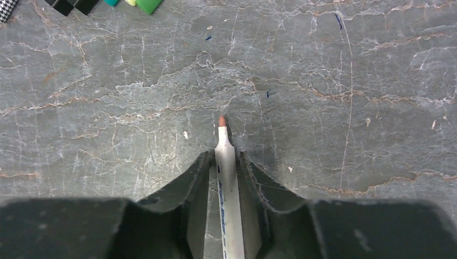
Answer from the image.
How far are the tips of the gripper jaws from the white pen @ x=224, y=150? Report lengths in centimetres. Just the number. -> 0.4
